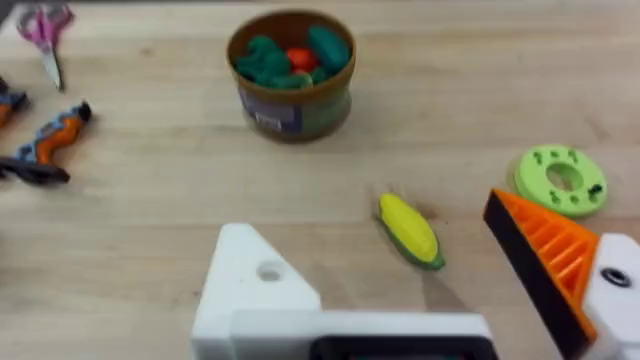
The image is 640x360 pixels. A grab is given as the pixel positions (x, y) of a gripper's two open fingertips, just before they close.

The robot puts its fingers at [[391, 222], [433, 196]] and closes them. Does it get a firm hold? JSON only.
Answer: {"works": false, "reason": "finger_hits_object"}

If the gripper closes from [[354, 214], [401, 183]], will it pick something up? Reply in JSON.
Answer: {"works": false, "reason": "slips"}

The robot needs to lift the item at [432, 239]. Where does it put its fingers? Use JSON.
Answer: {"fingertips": [[382, 261], [436, 217]]}

